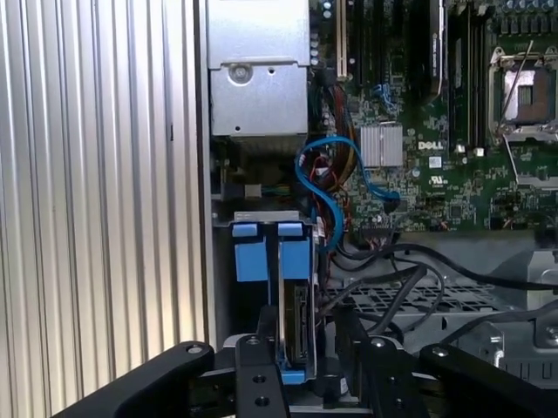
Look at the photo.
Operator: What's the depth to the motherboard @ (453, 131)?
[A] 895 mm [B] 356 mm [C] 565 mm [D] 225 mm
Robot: B
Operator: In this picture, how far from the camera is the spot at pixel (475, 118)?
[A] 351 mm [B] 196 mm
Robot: A
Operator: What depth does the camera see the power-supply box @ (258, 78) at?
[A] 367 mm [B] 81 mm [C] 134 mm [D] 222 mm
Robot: D
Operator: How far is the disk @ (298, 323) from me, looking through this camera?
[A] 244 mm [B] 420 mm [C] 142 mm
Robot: A
